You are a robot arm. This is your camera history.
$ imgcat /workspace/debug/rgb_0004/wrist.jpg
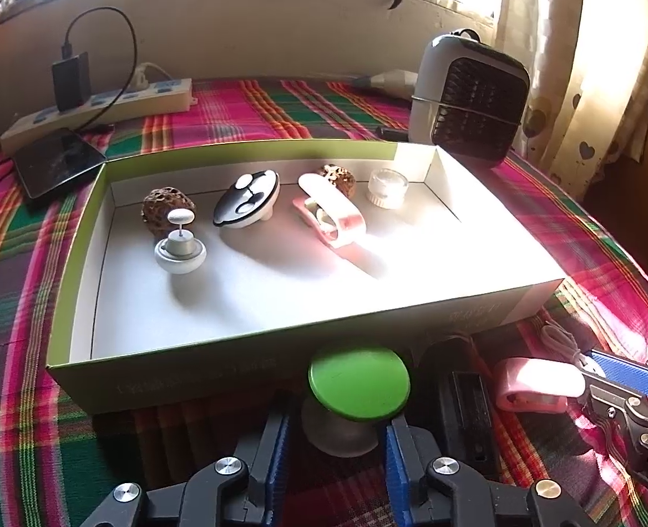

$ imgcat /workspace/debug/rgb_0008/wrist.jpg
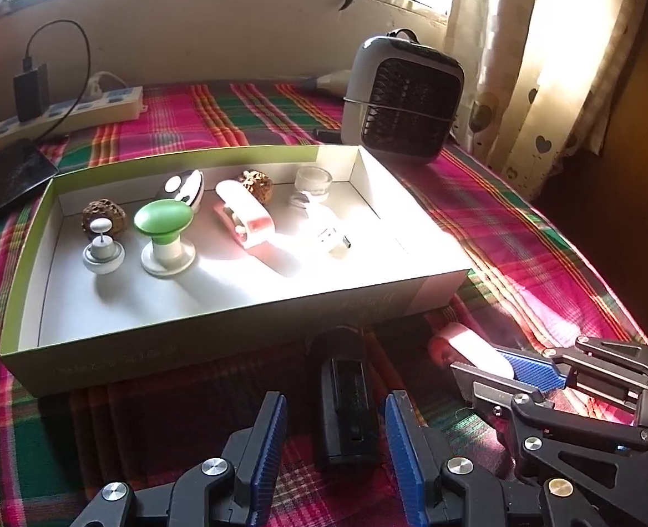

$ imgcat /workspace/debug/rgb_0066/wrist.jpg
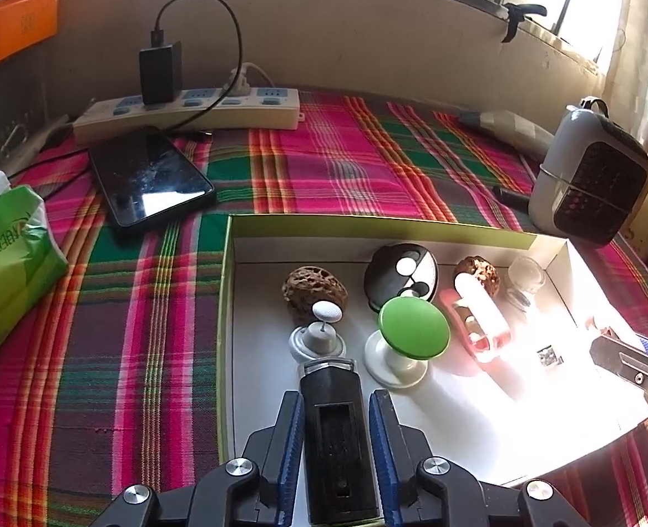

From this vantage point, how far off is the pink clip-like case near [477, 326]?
About 16.8 cm.
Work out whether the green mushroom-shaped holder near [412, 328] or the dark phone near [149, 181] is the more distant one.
The dark phone.
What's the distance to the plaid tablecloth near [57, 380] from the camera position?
About 12.6 cm.
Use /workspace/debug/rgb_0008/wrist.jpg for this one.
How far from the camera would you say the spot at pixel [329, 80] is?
About 48.7 cm.
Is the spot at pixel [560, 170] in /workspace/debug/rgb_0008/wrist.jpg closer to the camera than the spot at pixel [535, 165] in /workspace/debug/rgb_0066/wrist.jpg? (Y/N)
N.
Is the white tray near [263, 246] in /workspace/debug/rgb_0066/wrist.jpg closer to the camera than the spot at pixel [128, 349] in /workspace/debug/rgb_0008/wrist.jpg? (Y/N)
N.
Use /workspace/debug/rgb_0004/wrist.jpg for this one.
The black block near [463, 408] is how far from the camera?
About 10.7 cm.
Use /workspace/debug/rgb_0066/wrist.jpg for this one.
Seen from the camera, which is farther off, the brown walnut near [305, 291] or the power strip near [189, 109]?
The power strip.
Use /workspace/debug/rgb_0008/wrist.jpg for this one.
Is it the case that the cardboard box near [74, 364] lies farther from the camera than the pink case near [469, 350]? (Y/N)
N.
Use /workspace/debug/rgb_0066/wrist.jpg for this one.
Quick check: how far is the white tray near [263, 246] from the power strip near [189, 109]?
About 21.9 cm.
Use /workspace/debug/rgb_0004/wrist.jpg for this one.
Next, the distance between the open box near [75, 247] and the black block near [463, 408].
About 17.1 cm.
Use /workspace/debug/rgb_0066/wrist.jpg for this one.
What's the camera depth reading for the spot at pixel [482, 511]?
About 5.3 cm.
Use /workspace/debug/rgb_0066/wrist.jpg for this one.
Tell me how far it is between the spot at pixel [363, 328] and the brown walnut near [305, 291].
About 4.1 cm.
